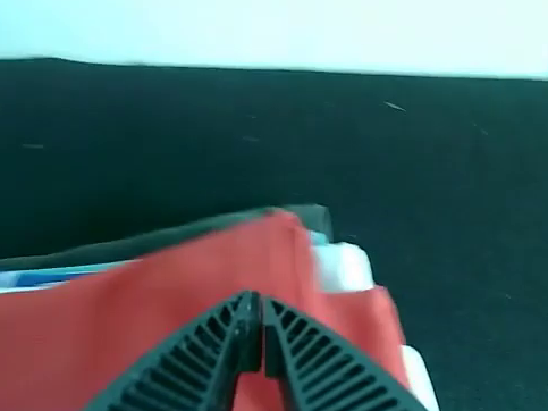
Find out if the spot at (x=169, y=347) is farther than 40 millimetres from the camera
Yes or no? yes
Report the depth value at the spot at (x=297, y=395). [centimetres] 9.2
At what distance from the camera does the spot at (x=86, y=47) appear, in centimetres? 29.5
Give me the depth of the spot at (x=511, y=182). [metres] 0.307
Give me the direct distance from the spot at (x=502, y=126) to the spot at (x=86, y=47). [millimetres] 255
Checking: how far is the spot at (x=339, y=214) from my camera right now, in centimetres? 27.7
